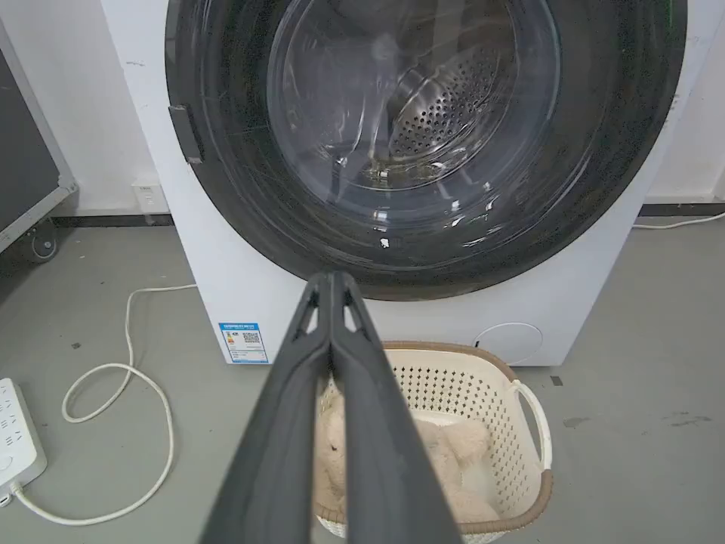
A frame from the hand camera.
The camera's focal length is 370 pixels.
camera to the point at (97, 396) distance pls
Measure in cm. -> 67.7 cm
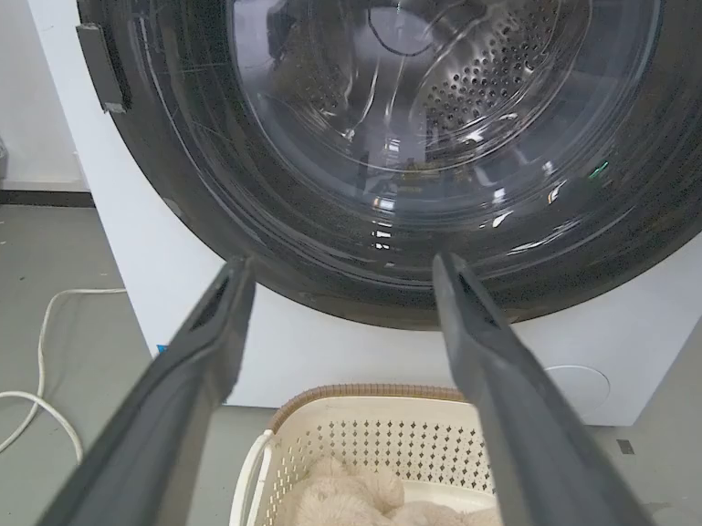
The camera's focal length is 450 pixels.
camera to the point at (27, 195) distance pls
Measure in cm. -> 111.9 cm
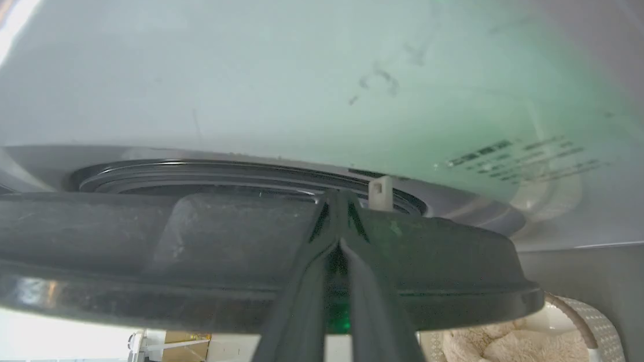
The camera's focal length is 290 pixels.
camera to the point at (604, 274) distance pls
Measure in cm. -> 39.6 cm
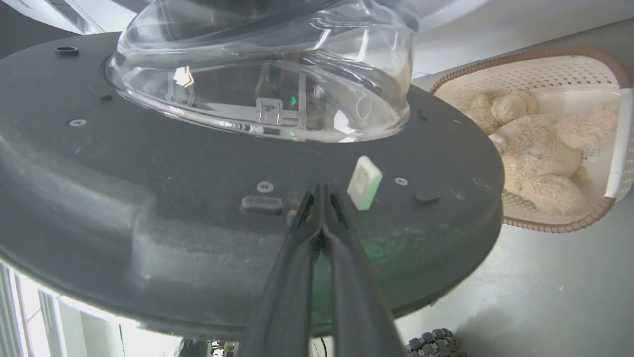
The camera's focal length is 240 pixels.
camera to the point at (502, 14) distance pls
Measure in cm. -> 31.4 cm
